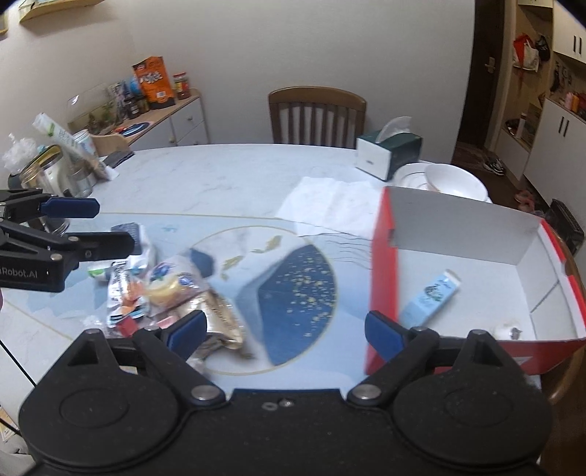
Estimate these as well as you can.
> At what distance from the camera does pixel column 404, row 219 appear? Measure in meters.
0.356 meters from the camera.
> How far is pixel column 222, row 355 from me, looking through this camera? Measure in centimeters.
Around 29.4 centimeters.
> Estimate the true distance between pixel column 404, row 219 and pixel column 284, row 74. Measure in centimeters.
It comes to 104.2 centimeters.
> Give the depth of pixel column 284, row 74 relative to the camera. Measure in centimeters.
I'd say 105.3 centimeters.
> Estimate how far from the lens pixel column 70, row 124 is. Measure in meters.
0.692 meters from the camera.
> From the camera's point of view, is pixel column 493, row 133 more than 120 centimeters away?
yep
